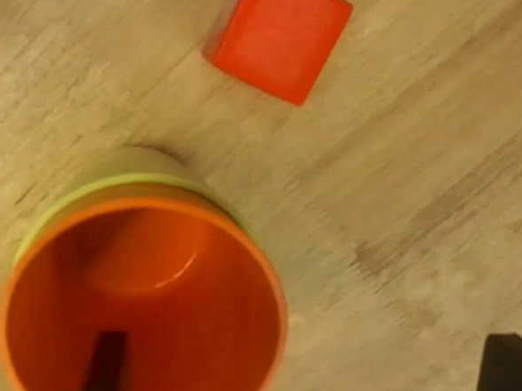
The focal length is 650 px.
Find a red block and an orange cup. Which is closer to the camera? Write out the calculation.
Red block: pixel (273, 40), depth ≈ 21.7 cm
Orange cup: pixel (143, 264), depth ≈ 25.5 cm
Comparison: 21.7 < 25.5
Closer: red block
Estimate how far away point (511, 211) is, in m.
0.283
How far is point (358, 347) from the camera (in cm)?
30.6
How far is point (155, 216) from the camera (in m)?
0.250
